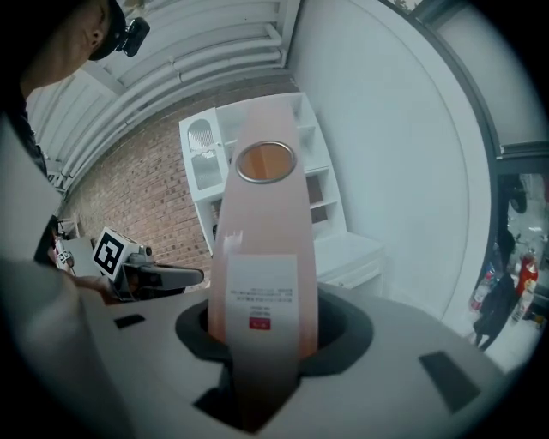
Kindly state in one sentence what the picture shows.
The picture shows a fisheye view of a pale pink, labelled object held in a gripper in a room with white furniture and a brick-patterned surface.

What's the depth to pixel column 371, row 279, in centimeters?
63.6 centimetres

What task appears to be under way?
A gripper appears to be grasping and handling a pale pink object.

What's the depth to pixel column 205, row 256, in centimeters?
113.1 centimetres

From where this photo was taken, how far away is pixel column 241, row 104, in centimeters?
75.7 centimetres

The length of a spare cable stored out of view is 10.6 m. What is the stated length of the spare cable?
The spare cable is stated to be 10.6 m long.

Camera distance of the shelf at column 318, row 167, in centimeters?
84.8 centimetres

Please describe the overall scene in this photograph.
A wide-angle view shows a gripper holding a long, pale pink object with a round, metal-rimmed opening and a printed label. Behind it are a white shelving unit, a brick-patterned surface and plain white walls. Part of a person's head is visible at the upper left, and assorted items appear at the far right.

